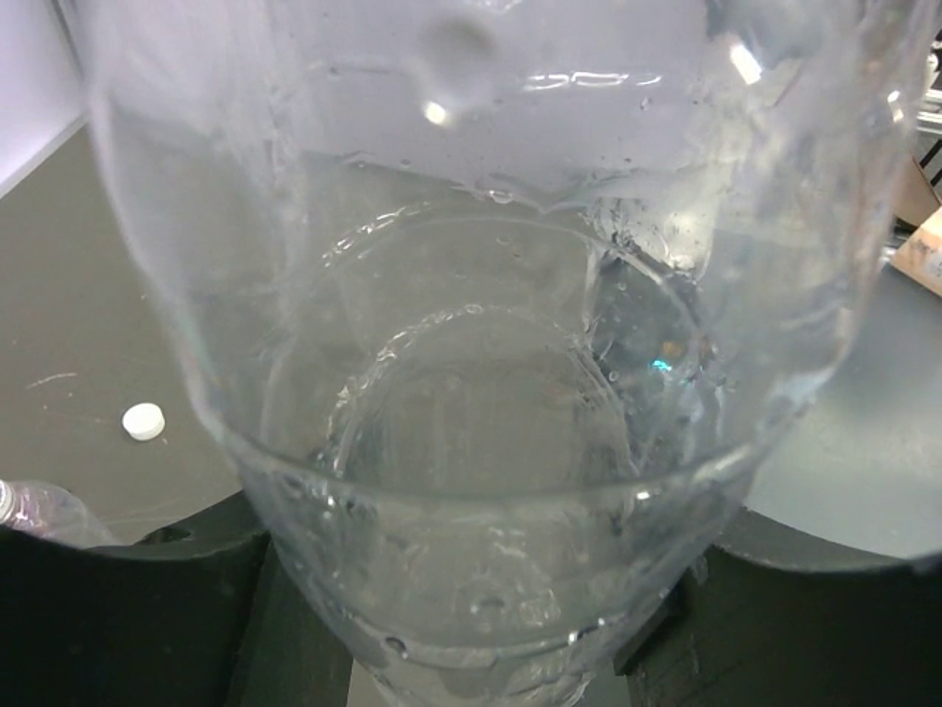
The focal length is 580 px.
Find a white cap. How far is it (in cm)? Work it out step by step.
Position in the image: (142, 420)
Edges: (130, 407), (158, 435)
Size in pixels = √((158 - 130)² + (435 - 407)²) = 40 px
Actual size ≈ 3.6 cm
Depth = focal length × actual size / size in pixels = 580 × 3.6 / 40 = 52.2 cm
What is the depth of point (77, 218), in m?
0.673
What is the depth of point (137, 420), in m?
0.506
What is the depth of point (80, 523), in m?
0.456
